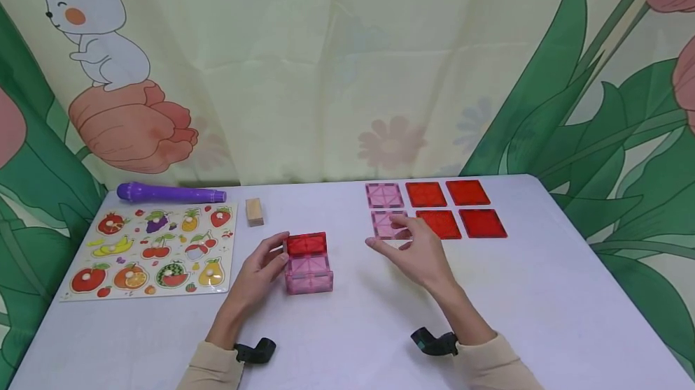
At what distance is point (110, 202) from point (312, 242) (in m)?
0.480

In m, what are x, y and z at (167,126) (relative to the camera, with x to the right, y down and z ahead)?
(-0.363, -0.153, 0.615)

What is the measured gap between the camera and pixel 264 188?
73.8cm

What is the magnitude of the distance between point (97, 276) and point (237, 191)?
0.322 meters

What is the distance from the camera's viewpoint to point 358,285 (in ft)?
1.967

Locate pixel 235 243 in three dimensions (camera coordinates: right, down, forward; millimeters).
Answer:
(-225, 109, 633)

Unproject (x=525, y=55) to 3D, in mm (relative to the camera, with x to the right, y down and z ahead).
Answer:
(304, -267, 605)

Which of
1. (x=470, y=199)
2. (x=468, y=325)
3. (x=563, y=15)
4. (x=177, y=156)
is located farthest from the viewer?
(x=470, y=199)

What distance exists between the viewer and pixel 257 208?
66.4 cm

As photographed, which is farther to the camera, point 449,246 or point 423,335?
point 449,246

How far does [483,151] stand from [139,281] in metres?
0.768

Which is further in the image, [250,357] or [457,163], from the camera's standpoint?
[457,163]

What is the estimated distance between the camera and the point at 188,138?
25.53 inches

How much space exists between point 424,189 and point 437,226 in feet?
0.379

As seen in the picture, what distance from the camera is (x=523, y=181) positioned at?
797mm

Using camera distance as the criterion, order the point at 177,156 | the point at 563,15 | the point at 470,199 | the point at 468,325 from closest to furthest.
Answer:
the point at 468,325, the point at 563,15, the point at 177,156, the point at 470,199

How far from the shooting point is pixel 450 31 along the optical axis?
53.7 cm

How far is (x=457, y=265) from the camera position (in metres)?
0.659

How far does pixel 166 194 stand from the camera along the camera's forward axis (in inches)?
26.68

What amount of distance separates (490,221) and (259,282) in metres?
0.491

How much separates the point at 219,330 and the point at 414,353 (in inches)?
11.89

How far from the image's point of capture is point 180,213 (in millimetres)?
665

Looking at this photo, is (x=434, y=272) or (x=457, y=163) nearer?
(x=434, y=272)
